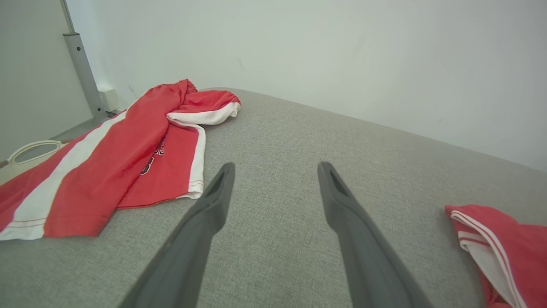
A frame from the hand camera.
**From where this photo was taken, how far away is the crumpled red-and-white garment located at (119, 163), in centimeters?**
22.4 cm

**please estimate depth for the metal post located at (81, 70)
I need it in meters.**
0.703 m

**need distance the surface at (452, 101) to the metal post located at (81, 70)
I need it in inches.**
46.0 in

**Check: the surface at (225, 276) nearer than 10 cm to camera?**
Nope

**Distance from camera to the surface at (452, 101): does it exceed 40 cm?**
Yep

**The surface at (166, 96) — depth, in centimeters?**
32.7 cm

